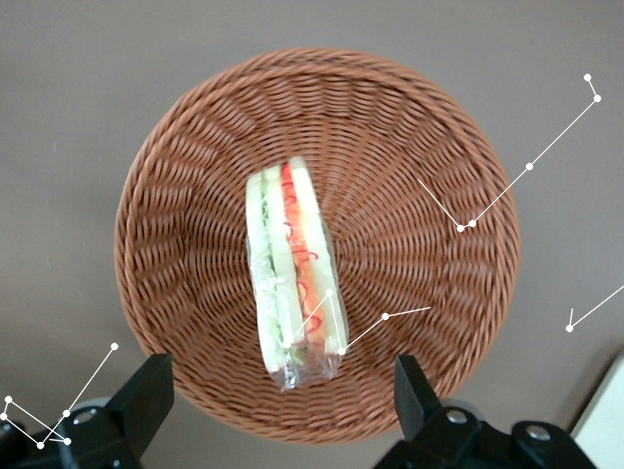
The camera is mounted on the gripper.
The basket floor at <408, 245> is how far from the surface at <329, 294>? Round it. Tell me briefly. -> Approximately 0.12 metres.
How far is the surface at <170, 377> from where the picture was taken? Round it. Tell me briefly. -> Close to 0.15 metres.
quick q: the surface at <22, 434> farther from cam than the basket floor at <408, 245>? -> no
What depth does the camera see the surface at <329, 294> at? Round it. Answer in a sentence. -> The surface at <329, 294> sits about 0.22 metres away.
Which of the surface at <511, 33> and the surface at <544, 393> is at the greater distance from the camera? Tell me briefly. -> Probably the surface at <544, 393>.
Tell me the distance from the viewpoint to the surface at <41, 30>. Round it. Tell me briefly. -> 0.29 metres from the camera.
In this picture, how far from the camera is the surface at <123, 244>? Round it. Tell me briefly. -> Roughly 0.27 metres from the viewpoint.
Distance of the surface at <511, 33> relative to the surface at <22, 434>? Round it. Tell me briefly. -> Around 0.38 metres, point to point.
